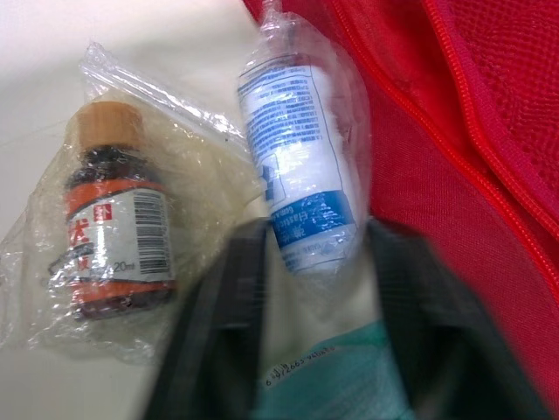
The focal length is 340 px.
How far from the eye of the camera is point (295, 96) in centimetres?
9.9

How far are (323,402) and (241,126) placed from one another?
88 mm

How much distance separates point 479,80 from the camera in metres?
0.12

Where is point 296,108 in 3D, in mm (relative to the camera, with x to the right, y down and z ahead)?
(4, -29, 99)

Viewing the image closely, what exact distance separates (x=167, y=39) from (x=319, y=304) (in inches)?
4.32

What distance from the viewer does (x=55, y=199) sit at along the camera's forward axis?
10.3 cm

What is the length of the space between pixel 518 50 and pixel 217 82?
10.9 cm

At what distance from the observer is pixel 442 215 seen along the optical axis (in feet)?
0.35

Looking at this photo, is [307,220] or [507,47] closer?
[307,220]

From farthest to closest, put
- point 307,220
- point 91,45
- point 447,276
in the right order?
point 91,45
point 307,220
point 447,276

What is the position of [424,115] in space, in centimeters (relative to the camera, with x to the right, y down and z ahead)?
(4.8, -3.2, 11.5)

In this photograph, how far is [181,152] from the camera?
0.349 ft

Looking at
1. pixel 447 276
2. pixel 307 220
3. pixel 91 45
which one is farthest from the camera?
pixel 91 45

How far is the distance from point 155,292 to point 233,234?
0.98 inches

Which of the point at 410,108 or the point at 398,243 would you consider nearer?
the point at 398,243

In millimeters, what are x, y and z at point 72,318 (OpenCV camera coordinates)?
(-55, 28, 90)

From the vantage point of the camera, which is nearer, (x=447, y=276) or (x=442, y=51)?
(x=447, y=276)

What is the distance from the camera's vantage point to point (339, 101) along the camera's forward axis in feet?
0.34

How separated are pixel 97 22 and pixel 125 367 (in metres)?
0.12

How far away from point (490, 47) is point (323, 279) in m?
0.10

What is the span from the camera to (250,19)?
0.446 feet

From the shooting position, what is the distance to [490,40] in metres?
0.12

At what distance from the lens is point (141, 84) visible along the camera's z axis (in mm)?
120
